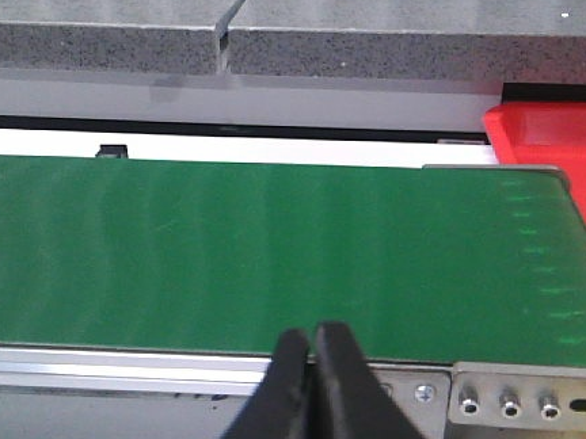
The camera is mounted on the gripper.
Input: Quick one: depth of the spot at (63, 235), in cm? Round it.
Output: Somewhere near 32 cm.
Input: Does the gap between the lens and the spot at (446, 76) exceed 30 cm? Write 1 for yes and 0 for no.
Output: 1
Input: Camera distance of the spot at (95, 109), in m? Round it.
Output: Somewhere near 0.58 m.
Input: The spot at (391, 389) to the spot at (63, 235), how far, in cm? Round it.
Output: They're about 17 cm apart.
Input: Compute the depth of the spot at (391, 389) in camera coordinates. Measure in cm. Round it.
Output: The depth is 25 cm.
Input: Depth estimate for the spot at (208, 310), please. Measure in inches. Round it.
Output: It's about 11 in away.
